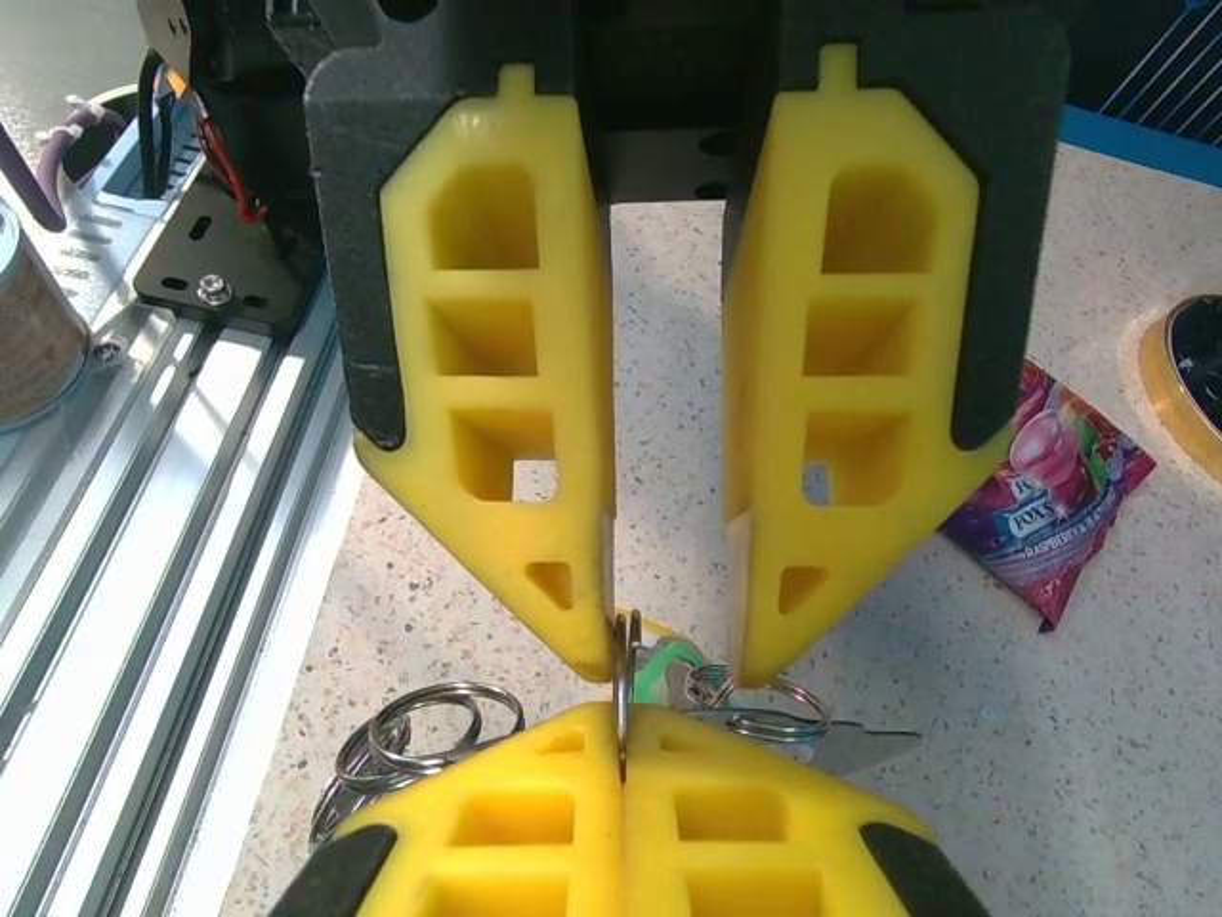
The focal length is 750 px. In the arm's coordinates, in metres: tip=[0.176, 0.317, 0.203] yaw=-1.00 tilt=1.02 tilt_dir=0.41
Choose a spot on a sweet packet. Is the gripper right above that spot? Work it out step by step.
Sweet packet: pixel (1037, 520)
Where the gripper would land: (488, 851)
Error right in the picture ≈ 0.239 m
Error up in the picture ≈ 0.137 m
Picture right, in the arm's axes = (cos(yaw), sin(yaw)) = (cos(-1.00), sin(-1.00)) = (0.540, -0.841)
Picture up, in the arm's axes = (-sin(yaw), cos(yaw)) = (0.841, 0.540)
Move = error right × picture right + error up × picture up = 0.239 × (0.540, -0.841) + 0.137 × (0.841, 0.540) = (0.244, -0.127) m
Target = tip + move = (0.176, 0.317) + (0.244, -0.127) = (0.420, 0.190) m
Length of the move = √(0.244² + (-0.127)²) = 0.275 m
Lined up (within 0.02 m)? 0.275 ≥ 0.02, so no
